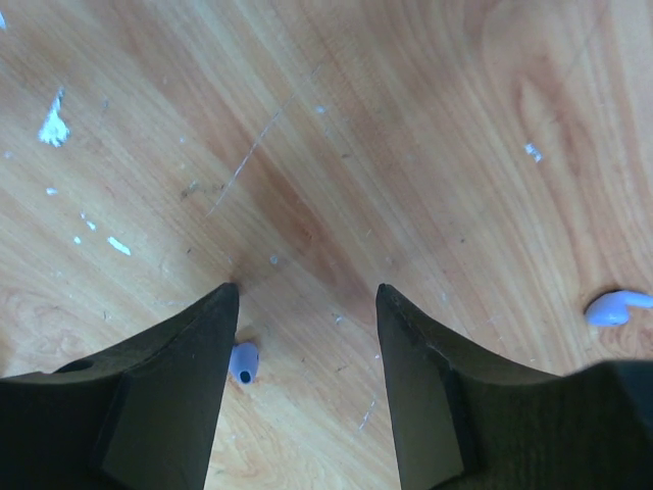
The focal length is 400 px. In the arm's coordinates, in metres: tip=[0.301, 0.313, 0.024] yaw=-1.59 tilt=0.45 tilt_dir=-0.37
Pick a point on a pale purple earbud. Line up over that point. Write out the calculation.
Pale purple earbud: pixel (608, 310)
Where the gripper would land: (303, 283)
Gap right in the image ~ 0.136 m
Gap up in the image ~ -0.021 m
Image right, in the arm's axes = (cos(yaw), sin(yaw)) = (cos(-1.59), sin(-1.59)) = (-0.019, -1.000)
Image up, in the arm's axes = (-sin(yaw), cos(yaw)) = (1.000, -0.019)
Move = gap right * image right + gap up * image up = 0.136 * (-0.019, -1.000) + (-0.021) * (1.000, -0.019) = (-0.024, -0.136) m
New position = tip + move = (0.301, 0.313) + (-0.024, -0.136) = (0.277, 0.177) m
Length of the move = sqrt((-0.024)**2 + (-0.136)**2) = 0.138 m
Lined up before the move (within 0.02 m)? 0.138 >= 0.02, so no
